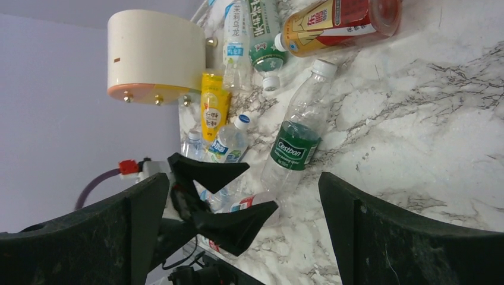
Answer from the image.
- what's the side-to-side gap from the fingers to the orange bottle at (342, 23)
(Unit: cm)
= right by 11.2
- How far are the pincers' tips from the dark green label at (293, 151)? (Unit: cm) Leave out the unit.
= 25.0
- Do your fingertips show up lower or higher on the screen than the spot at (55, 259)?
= higher
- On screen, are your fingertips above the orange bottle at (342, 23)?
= no
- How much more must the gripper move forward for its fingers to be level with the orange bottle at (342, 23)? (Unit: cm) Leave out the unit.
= 21.7
